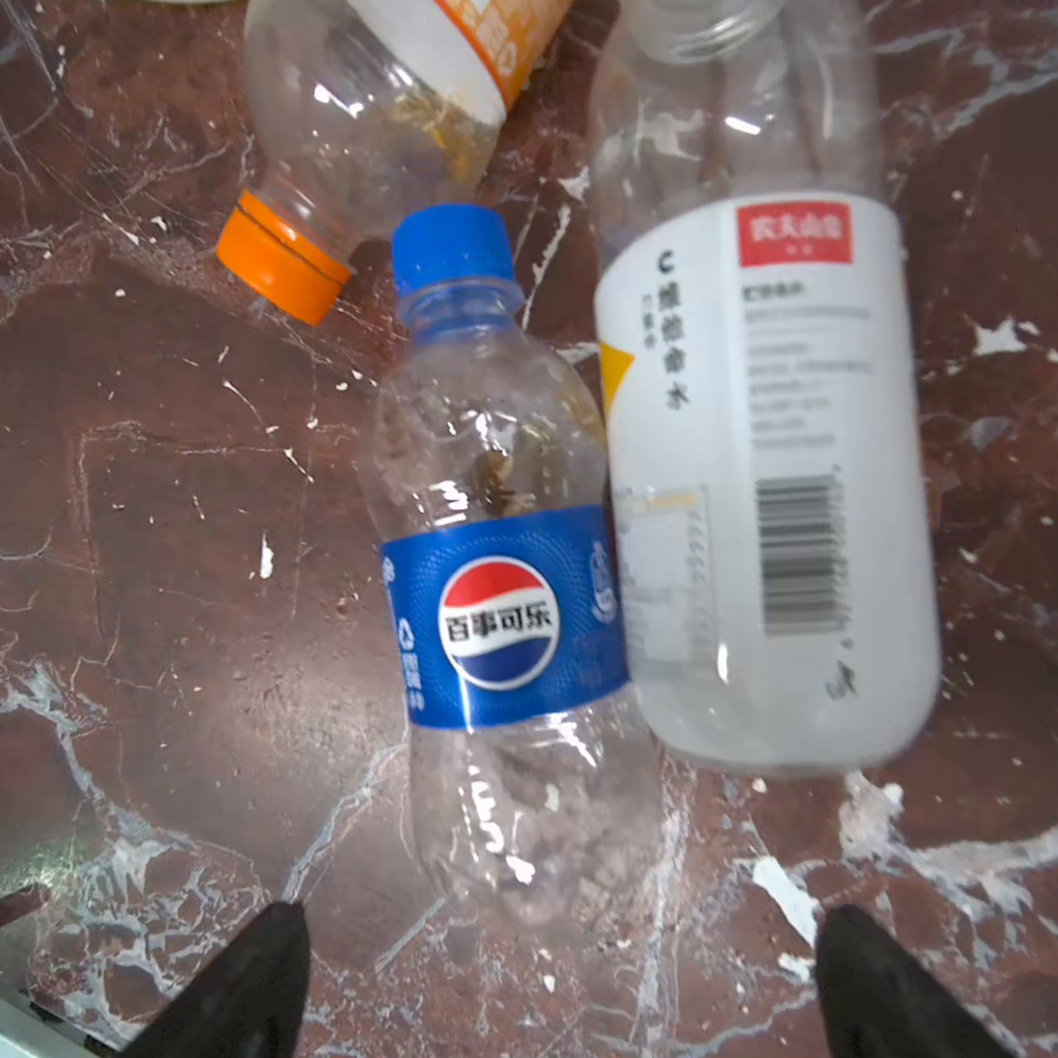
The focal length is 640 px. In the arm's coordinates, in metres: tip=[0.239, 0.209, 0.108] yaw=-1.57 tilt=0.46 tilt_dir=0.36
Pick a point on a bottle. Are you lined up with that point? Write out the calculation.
Bottle: at (748, 296)
Spot straight below the gripper: (597, 797)
Gap right in the image ≈ 0.030 m
Gap up in the image ≈ 0.097 m
Image right, in the arm's axes = (cos(yaw), sin(yaw)) = (cos(-1.57), sin(-1.57)) = (0.001, -1.000)
Image up, in the arm's axes = (-sin(yaw), cos(yaw)) = (1.000, 0.001)
Move = gap right × image right + gap up × image up = 0.030 × (0.001, -1.000) + 0.097 × (1.000, 0.001) = (0.097, -0.030) m
Target = tip + move = (0.239, 0.209) + (0.097, -0.030) = (0.336, 0.179) m
Distance to move = √(0.097² + (-0.030)²) = 0.102 m
Lined up (within 0.02 m)? 0.102 ≥ 0.02, so no
